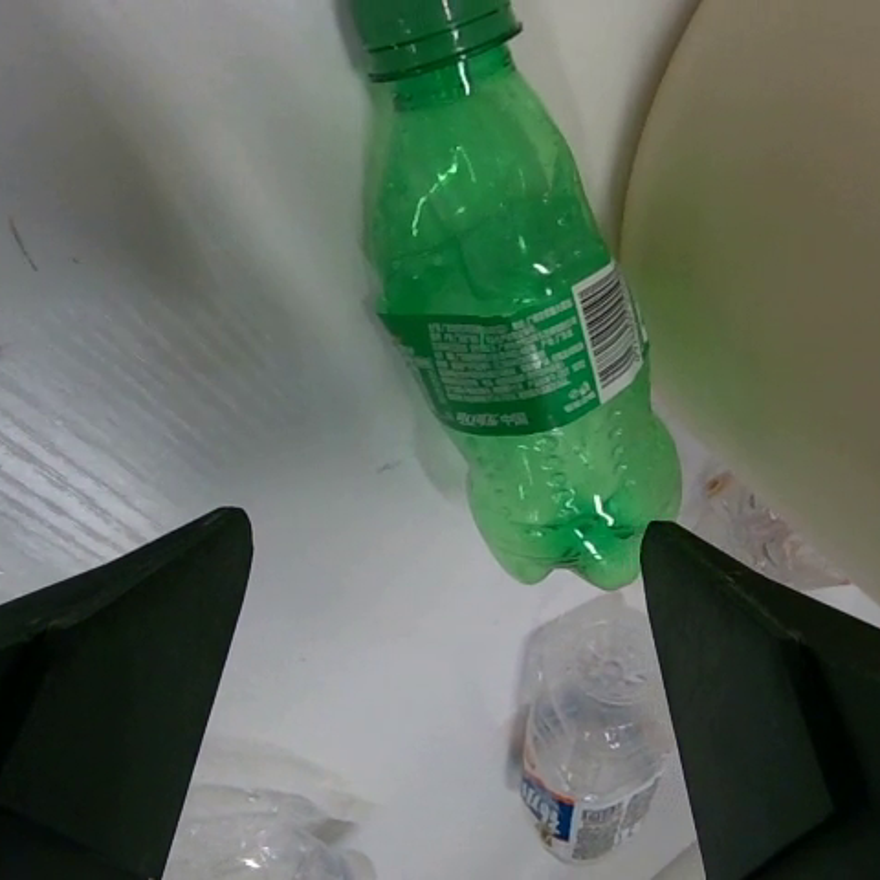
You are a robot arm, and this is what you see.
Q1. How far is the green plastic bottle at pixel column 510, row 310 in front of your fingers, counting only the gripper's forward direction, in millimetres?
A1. 32

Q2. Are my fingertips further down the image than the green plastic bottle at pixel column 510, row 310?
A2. yes

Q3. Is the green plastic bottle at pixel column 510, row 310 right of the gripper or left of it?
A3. right

